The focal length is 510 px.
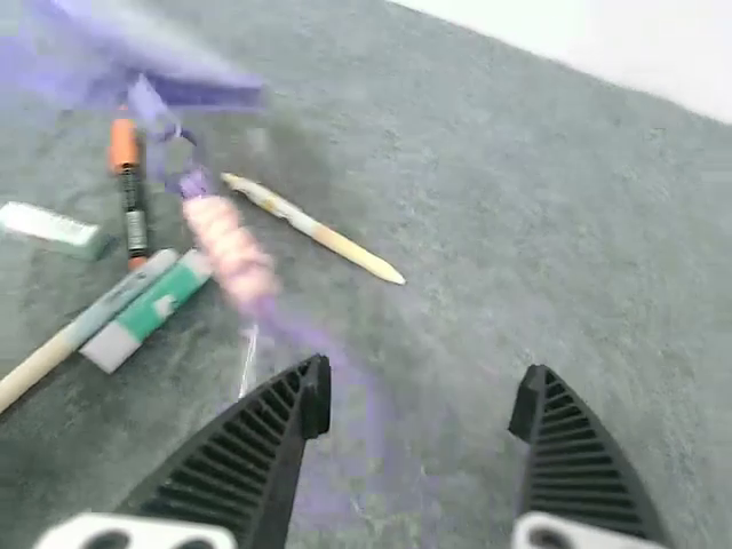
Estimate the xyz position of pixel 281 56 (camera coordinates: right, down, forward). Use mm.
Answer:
(-80, -183, 433)

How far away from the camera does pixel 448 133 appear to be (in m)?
0.409

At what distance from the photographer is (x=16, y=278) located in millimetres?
304

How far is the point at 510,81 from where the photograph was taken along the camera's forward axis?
451 millimetres

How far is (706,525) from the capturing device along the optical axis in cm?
27.5

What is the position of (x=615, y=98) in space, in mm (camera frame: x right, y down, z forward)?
(210, -155, 456)

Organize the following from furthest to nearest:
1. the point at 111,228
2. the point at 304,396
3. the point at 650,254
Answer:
the point at 650,254 > the point at 111,228 > the point at 304,396

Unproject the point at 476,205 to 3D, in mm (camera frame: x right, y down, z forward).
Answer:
(72, -50, 373)

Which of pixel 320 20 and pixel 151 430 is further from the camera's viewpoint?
pixel 320 20

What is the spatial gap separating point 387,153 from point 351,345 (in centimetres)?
15.9

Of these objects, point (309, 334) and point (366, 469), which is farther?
point (309, 334)

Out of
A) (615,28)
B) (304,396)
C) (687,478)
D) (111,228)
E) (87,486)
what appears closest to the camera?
(304,396)

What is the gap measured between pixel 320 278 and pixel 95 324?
128 millimetres

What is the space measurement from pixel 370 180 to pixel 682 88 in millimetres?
305

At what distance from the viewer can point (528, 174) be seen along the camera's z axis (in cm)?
39.5

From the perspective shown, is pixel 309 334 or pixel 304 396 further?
pixel 309 334

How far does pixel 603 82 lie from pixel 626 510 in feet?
1.543

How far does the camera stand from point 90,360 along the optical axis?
0.284 metres

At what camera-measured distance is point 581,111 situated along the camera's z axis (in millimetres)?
441

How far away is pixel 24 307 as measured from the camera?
295mm

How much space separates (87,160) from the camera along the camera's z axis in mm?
353

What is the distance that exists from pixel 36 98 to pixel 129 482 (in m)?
0.289
